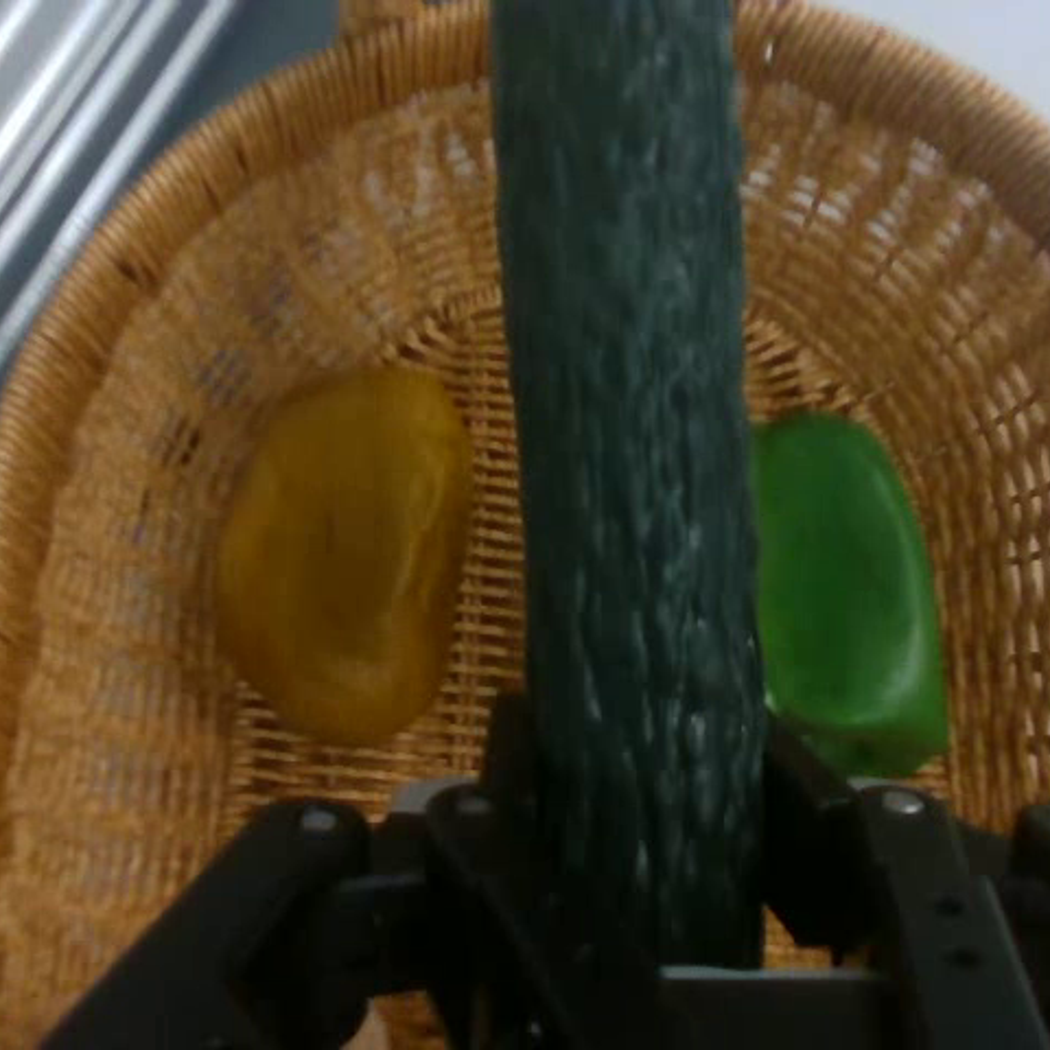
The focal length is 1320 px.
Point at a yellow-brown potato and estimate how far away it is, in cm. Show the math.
Location: (344, 541)
Endpoints: (313, 735), (368, 372)
Size in the image = √((368 - 313)² + (735 - 372)²) = 367 px
True size ≈ 8.4 cm
Depth = focal length × true size / size in the image = 1320 × 8.4 / 367 = 30.2 cm
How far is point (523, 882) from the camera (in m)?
0.12
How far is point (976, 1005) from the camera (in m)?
0.10
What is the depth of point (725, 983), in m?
0.11
